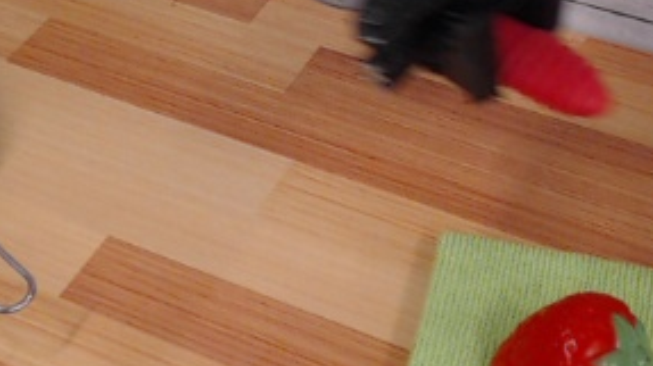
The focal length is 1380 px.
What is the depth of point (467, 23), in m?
0.405
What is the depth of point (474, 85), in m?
0.435
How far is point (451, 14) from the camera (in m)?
0.406
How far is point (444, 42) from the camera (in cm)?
41.6
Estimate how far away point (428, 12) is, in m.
0.409
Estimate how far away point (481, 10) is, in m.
0.409
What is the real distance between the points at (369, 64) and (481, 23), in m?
0.035
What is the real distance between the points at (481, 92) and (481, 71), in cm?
1.2
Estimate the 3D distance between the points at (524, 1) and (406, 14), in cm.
7.8
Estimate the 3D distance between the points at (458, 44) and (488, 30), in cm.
1.2
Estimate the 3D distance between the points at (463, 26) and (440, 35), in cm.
1.1
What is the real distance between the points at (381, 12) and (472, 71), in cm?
4.7
